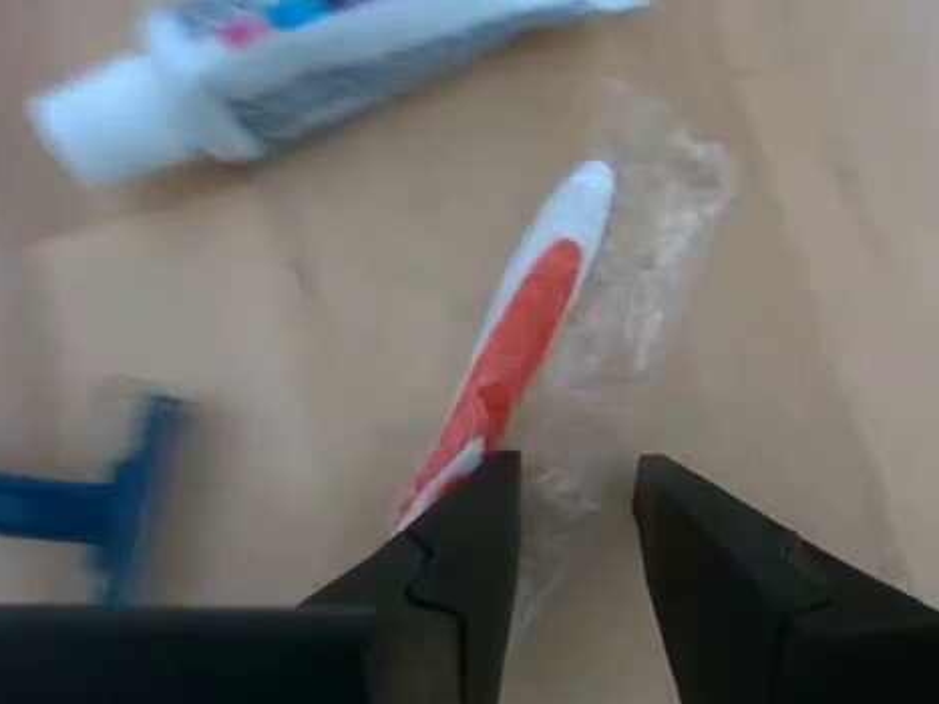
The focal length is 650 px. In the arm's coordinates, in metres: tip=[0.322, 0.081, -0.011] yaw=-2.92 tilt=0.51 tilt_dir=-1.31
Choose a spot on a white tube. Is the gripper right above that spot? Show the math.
White tube: pixel (298, 71)
Spot straight below the gripper: (593, 477)
Error right in the picture ≈ -0.047 m
Error up in the picture ≈ 0.063 m
Picture right, in the arm's axes = (cos(yaw), sin(yaw)) = (cos(-2.92), sin(-2.92)) = (-0.976, -0.220)
Picture up, in the arm's axes = (-sin(yaw), cos(yaw)) = (0.220, -0.976)
Move = error right × picture right + error up × picture up = -0.047 × (-0.976, -0.220) + 0.063 × (0.220, -0.976) = (0.060, -0.051) m
New position = tip + move = (0.322, 0.081) + (0.060, -0.051) = (0.382, 0.030) m
Length of the move = √(0.060² + (-0.051)²) = 0.079 m
Lined up (within 0.02 m)? 0.079 ≥ 0.02, so no
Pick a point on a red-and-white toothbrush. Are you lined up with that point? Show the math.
Red-and-white toothbrush: pixel (519, 332)
Spot straight below the gripper: (593, 477)
Error right in the picture ≈ -0.012 m
Error up in the picture ≈ 0.024 m
Picture right, in the arm's axes = (cos(yaw), sin(yaw)) = (cos(-2.92), sin(-2.92)) = (-0.976, -0.220)
Picture up, in the arm's axes = (-sin(yaw), cos(yaw)) = (0.220, -0.976)
Move = error right × picture right + error up × picture up = -0.012 × (-0.976, -0.220) + 0.024 × (0.220, -0.976) = (0.017, -0.021) m
New position = tip + move = (0.322, 0.081) + (0.017, -0.021) = (0.339, 0.060) m
Length of the move = √(0.017² + (-0.021)²) = 0.027 m
Lined up (within 0.02 m)? 0.027 ≥ 0.02, so no
